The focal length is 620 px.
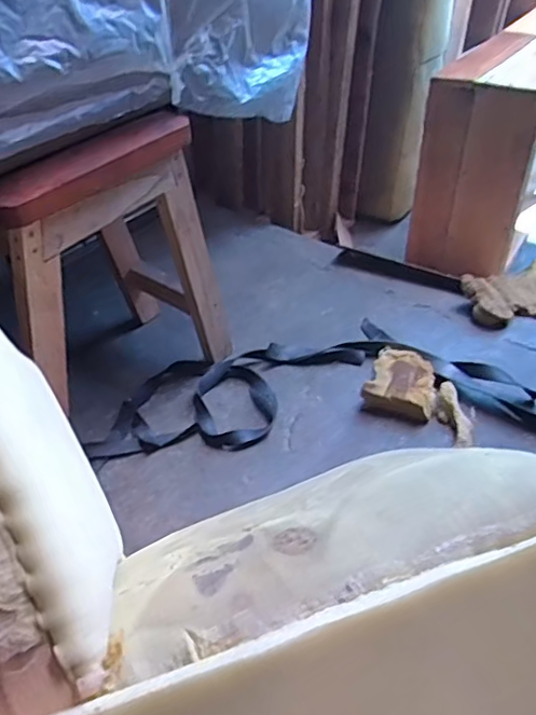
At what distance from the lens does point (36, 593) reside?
35.5 centimetres

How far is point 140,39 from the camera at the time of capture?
751 millimetres

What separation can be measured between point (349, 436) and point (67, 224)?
55.9 cm

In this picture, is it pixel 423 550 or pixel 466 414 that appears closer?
pixel 423 550

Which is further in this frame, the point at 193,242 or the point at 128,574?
the point at 193,242

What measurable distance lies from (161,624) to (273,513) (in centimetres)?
14.5

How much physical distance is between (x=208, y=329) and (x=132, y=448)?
0.833 feet

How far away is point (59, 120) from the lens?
72.9 centimetres

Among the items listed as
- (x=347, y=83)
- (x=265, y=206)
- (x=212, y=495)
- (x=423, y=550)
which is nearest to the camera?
(x=423, y=550)

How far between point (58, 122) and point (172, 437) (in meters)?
0.529

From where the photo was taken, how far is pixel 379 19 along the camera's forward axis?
4.917 feet

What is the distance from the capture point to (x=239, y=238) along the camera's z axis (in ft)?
5.043

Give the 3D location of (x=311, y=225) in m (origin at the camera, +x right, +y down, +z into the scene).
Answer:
(0.119, -0.365, 1.739)

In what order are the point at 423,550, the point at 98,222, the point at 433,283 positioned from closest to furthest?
1. the point at 423,550
2. the point at 98,222
3. the point at 433,283

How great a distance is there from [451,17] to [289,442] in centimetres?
122.1

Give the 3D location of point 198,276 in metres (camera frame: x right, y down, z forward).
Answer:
(-0.118, -0.137, 1.055)

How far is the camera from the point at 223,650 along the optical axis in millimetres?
370

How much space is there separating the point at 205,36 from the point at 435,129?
2.355 feet

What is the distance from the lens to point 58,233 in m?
0.772

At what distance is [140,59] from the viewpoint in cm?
77.4

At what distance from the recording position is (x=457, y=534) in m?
0.423

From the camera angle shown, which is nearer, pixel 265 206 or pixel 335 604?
pixel 335 604

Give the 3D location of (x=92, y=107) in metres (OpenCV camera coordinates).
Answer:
(-0.217, -0.309, 0.764)
